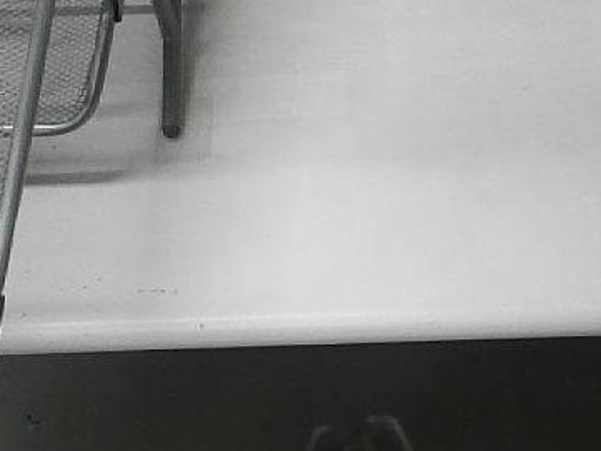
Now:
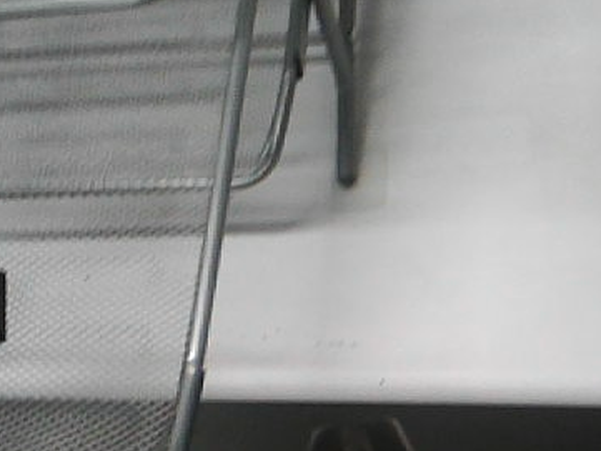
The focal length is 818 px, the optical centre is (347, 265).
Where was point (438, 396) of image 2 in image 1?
[261, 338]
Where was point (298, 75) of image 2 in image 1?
[116, 19]
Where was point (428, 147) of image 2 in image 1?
[253, 99]
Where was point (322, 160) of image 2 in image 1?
[147, 111]
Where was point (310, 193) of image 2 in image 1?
[135, 144]
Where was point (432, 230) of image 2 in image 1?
[256, 179]
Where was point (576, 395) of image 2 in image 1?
[390, 331]
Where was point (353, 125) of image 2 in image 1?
[178, 76]
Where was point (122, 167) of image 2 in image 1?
out of view
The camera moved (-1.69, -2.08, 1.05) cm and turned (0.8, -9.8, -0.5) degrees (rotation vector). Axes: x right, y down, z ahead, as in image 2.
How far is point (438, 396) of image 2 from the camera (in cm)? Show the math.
Same point in image 1: (261, 338)
Lens distortion: small
With the camera's turn undone = (261, 338) rotated by (-0.8, 9.8, 0.5) degrees = (401, 349)
Disparity in y = 349 - 396 = -47 px
Pixels from centre = 349 - 265 = 84 px
Depth = (focal length * move down - pixels from centre * move ahead) / disparity = (818 * (-2.08) - 84 * 1.05) / (-47) = (-1701.44 - 88.2) / (-47) = -1789.64 / (-47) = 38.1 cm
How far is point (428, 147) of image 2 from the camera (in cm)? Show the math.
Same point in image 1: (253, 99)
Lens distortion: small
With the camera's turn undone = (253, 99) rotated by (-0.8, 9.8, 0.5) degrees = (395, 111)
Disparity in y = 111 - 147 = -36 px
Pixels from centre = 111 - 265 = -154 px
Depth = (focal length * move down - pixels from centre * move ahead) / disparity = (818 * (-2.08) - (-154) * 1.05) / (-36) = (-1701.44 - (-161.7)) / (-36) = -1539.74 / (-36) = 42.8 cm
